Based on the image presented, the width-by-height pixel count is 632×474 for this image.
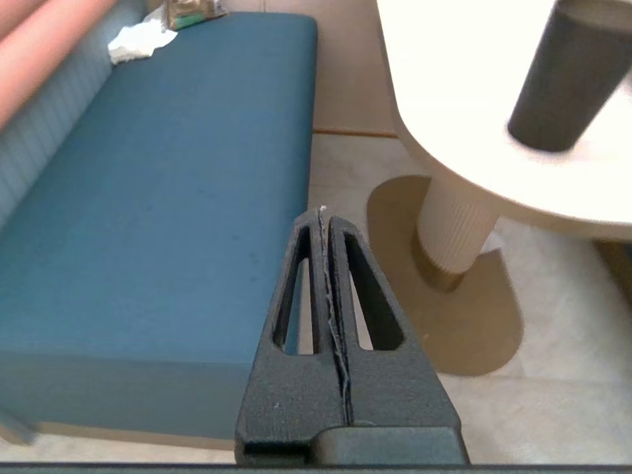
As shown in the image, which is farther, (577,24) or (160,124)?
(160,124)

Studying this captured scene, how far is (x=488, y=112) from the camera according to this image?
44.9 cm

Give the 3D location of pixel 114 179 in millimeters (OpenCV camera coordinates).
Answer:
(-369, -106, 767)

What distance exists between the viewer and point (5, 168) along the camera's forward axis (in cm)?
67.8

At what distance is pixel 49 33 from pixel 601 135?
2.629 ft

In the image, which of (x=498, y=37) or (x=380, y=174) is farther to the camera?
(x=380, y=174)

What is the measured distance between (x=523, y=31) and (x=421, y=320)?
768 mm

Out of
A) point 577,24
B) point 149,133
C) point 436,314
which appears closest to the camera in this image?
point 577,24

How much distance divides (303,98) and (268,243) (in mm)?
465

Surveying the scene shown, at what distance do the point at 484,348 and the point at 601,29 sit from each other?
96.4cm

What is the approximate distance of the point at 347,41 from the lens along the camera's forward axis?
4.979ft

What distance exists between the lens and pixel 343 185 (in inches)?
61.82

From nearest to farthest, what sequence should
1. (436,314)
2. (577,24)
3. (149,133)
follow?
1. (577,24)
2. (149,133)
3. (436,314)

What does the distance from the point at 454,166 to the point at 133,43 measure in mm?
1059

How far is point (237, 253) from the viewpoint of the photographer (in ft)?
2.17

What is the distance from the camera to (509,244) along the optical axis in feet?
4.74

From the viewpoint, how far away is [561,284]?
1.35m

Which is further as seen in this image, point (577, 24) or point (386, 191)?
point (386, 191)

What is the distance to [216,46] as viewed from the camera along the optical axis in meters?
1.15

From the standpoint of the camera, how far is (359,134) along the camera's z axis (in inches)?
70.51

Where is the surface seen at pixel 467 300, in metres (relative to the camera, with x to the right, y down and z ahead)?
(0.424, 0.179, 1.252)

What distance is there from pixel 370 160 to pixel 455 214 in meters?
0.68

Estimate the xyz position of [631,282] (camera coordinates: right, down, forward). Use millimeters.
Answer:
(909, 133, 1322)
